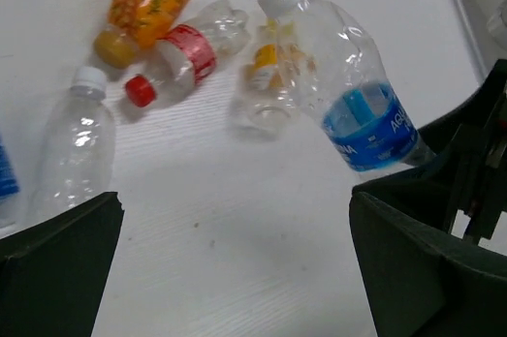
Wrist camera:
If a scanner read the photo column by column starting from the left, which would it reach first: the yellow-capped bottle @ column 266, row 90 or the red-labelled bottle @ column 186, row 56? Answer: the red-labelled bottle
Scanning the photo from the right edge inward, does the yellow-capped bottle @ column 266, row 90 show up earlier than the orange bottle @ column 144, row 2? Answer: yes
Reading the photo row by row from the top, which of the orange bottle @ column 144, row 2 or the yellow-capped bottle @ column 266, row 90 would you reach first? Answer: the orange bottle
